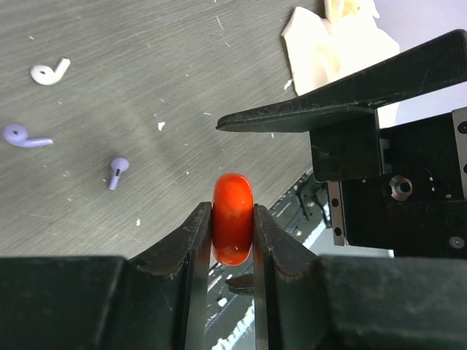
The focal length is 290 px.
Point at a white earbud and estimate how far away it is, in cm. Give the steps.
Position in the image: (42, 74)
Opposite edges: (32, 78), (67, 68)
Span in the image = sqrt((67 - 32)^2 + (78 - 68)^2) = 36 px
Actual span: about 2.8 cm
Distance = focal length * actual span / span in the image = 290 * 2.8 / 36 = 22.6 cm
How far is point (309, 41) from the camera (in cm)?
44.3
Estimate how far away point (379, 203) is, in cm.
17.8
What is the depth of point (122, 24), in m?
0.275
